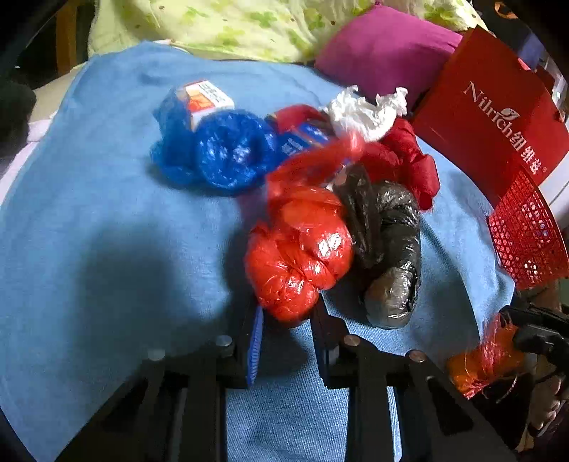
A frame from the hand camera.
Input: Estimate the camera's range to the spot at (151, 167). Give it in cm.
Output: 17.1 cm.
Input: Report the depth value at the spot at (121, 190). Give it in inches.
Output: 5.9 in.
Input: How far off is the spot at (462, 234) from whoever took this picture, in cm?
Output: 21.4 cm.
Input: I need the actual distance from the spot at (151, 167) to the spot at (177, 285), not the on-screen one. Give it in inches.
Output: 4.9 in.
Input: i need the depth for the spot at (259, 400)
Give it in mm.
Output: 99 mm.
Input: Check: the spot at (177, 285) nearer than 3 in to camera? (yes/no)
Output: No.
